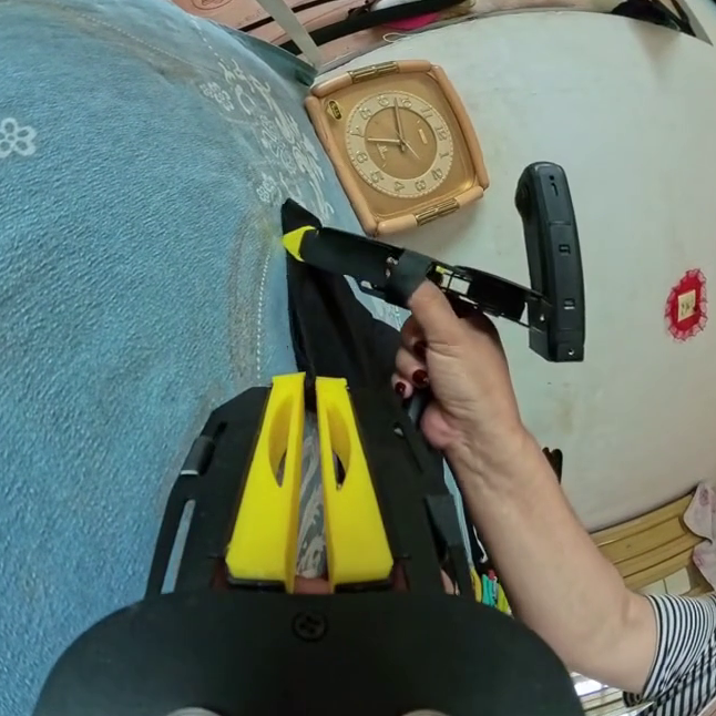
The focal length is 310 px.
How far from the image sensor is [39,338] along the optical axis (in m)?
0.077

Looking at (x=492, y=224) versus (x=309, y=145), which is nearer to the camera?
(x=309, y=145)

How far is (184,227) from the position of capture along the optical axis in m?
0.179

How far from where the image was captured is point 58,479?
0.070 m

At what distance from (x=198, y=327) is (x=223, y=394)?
43 millimetres

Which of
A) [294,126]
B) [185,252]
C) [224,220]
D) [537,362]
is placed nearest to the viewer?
[185,252]

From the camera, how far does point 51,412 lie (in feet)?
0.248

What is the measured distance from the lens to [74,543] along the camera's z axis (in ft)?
0.216

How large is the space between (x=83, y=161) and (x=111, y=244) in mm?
56

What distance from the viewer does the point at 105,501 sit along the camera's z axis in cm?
8.5

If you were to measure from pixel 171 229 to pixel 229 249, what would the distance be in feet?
0.198

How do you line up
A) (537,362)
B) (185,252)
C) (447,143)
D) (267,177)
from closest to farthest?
(185,252) < (267,177) < (447,143) < (537,362)

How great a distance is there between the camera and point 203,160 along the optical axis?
21.8cm

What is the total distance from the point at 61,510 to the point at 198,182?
0.240 meters

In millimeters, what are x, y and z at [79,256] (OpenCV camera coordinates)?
(-123, -50, 101)

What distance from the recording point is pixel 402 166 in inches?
31.76

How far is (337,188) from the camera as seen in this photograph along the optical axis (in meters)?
0.688

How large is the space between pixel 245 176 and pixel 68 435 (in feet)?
0.976

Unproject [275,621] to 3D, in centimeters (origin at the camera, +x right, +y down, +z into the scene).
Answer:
(-1.3, 4.7, 4.2)

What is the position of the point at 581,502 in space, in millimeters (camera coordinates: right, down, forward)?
(1588, 930, 1723)

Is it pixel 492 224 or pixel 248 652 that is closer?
pixel 248 652

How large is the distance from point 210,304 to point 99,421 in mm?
108
